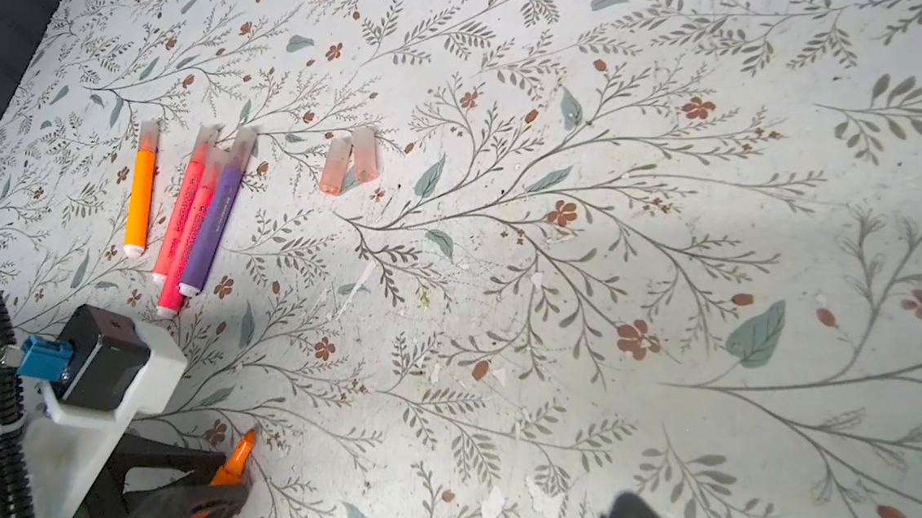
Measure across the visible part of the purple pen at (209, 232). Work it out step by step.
Physical size ≈ 13.5 cm
Edge pixels: (187, 295), (247, 127)
Size in pixels = sqrt((247 - 187)^2 + (295 - 127)^2) = 178 px
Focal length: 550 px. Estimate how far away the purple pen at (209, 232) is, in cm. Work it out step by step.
Depth = focal length * physical size / size in pixels = 550 * 13.5 / 178 = 41.7 cm
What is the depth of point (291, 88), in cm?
46.3
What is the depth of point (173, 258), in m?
0.422
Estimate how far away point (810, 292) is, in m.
0.243
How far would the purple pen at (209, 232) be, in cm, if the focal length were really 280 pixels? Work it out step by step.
Depth = focal length * physical size / size in pixels = 280 * 13.5 / 178 = 21.2 cm
